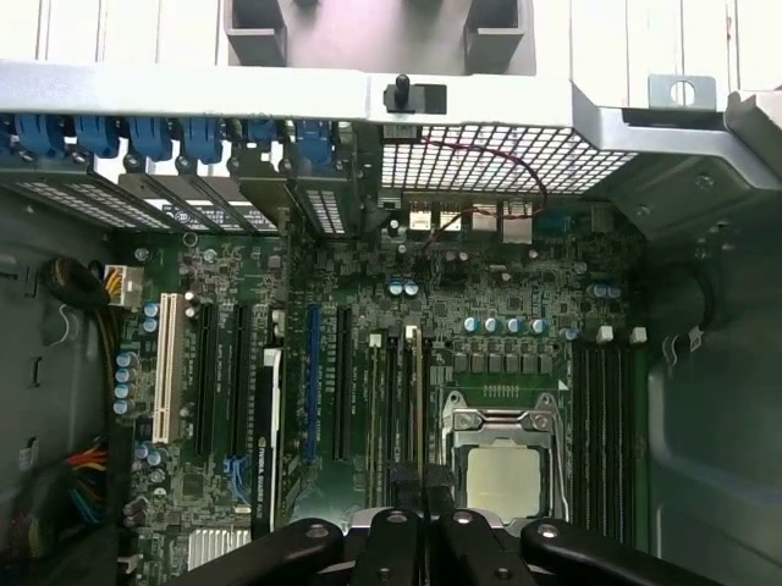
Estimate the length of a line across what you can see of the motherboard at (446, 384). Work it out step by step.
Physical size ≈ 31.4 cm
Endpoints: (115, 412), (641, 368)
Size in pixels = √((641 − 115)² + (412 − 368)²) = 528 px
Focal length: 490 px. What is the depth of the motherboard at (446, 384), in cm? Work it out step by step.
Distance = focal length × physical size / size in pixels = 490 × 31.4 / 528 = 29.1 cm
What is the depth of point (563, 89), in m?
0.152
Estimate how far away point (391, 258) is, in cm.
29.9
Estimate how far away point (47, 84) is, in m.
0.147
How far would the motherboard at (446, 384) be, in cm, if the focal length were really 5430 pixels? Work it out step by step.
Distance = focal length × physical size / size in pixels = 5430 × 31.4 / 528 = 322.9 cm
